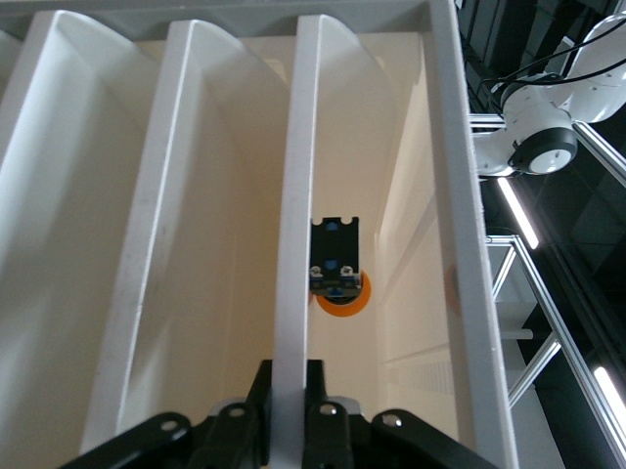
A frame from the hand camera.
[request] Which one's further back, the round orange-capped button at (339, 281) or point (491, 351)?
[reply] the round orange-capped button at (339, 281)
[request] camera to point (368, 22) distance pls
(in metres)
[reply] 0.201 m
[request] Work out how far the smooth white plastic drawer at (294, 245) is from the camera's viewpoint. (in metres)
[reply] 0.147 m
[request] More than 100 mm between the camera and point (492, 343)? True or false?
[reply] true
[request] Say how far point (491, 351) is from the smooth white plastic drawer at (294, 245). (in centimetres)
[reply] 7.9 cm
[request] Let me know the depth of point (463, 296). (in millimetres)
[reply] 138 mm
